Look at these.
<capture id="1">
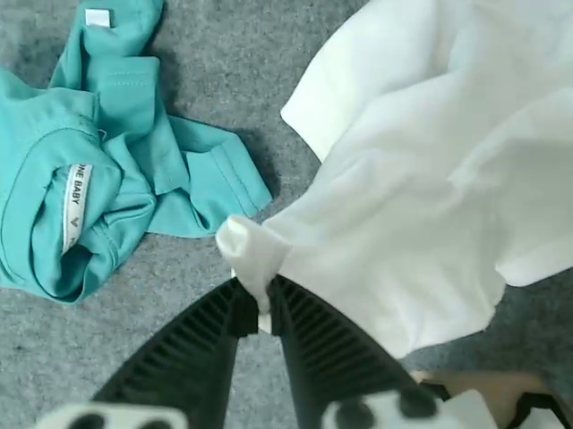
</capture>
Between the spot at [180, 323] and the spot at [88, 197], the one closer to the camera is the spot at [180, 323].
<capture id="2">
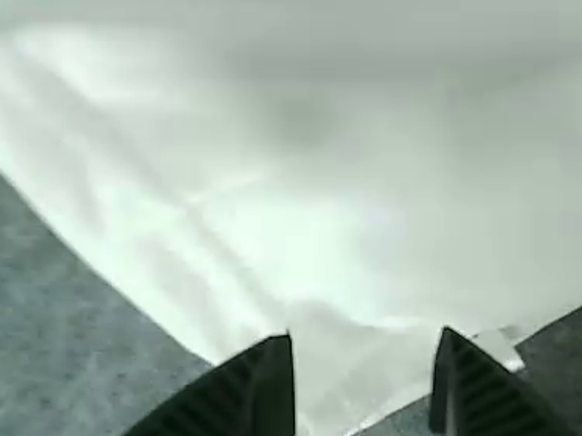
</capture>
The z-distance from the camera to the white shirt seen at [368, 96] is 16.0 centimetres.
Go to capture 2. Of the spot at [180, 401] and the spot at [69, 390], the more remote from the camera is the spot at [69, 390].
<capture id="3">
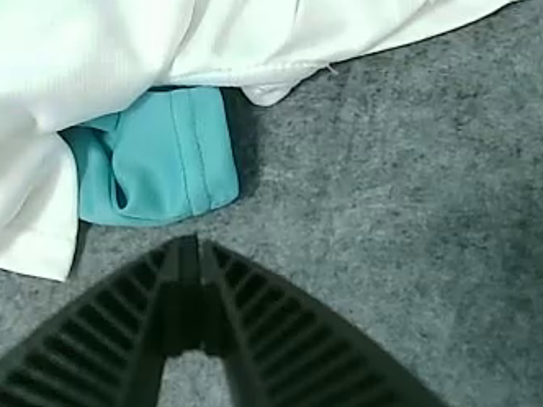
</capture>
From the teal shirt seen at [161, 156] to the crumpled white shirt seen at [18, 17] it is 6.6 centimetres.
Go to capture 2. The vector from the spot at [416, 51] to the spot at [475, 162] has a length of 2.9 centimetres.
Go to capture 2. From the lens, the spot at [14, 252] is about 19.4 centimetres away.
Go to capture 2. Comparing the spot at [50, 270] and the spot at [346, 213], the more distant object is the spot at [50, 270].
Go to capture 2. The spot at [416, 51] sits 15.8 centimetres from the camera.
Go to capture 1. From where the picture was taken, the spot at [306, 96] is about 20.8 centimetres away.
